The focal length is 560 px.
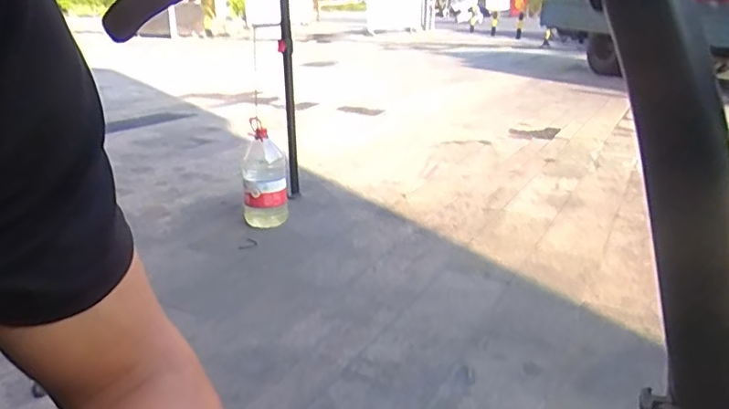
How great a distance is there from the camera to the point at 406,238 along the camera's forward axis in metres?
1.852

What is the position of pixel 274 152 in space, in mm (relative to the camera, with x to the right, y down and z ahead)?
(-296, -173, 1833)

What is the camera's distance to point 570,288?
1601 mm

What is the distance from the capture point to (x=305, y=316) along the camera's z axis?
1382 mm

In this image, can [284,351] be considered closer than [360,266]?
Yes

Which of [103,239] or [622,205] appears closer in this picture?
[103,239]

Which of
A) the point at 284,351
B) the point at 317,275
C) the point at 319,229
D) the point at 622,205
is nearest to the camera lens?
the point at 284,351

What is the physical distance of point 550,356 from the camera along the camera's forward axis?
4.166 feet

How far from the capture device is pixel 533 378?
1.177 meters

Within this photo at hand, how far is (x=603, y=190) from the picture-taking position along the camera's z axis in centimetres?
247.4

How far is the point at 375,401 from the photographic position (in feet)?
3.651

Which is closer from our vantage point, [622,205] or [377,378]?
[377,378]

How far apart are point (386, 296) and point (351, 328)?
0.172m

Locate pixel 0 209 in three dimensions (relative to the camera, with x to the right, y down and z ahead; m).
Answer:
(-0.154, 0.002, 0.236)

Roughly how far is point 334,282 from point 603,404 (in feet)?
2.373

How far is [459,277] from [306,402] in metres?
0.685

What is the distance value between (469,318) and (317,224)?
699 mm

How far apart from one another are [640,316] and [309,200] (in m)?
1.210

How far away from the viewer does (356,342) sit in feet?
4.184

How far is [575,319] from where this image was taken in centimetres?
137.0

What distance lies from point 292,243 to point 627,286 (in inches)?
40.68

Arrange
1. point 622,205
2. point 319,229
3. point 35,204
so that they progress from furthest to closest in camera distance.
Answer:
point 622,205 → point 319,229 → point 35,204

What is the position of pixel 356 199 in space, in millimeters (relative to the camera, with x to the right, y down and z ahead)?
(-29, -19, 2079)
